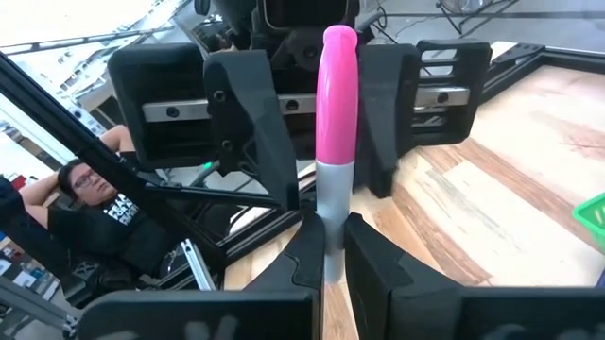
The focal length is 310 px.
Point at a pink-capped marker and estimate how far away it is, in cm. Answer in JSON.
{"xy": [338, 78], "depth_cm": 7.9}
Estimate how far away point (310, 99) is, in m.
0.160
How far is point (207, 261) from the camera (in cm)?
62.3
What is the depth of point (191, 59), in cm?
14.8
